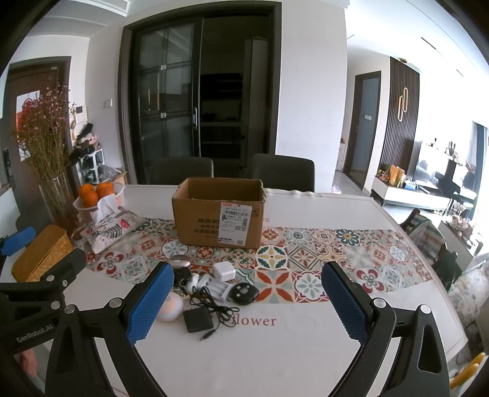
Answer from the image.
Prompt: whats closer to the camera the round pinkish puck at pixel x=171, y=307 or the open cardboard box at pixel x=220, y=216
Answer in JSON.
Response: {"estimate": "round pinkish puck"}

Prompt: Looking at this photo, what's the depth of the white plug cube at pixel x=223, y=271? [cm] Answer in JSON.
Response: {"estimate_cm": 40.9}

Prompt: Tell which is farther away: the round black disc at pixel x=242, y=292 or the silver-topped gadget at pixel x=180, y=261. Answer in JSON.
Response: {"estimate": "silver-topped gadget"}

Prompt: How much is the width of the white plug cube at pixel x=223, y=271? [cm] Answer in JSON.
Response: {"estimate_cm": 5.2}

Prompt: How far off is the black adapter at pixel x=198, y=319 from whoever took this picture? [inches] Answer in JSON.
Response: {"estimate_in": 12.2}

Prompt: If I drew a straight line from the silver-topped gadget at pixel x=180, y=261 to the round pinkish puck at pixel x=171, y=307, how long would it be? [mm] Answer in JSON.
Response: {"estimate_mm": 134}

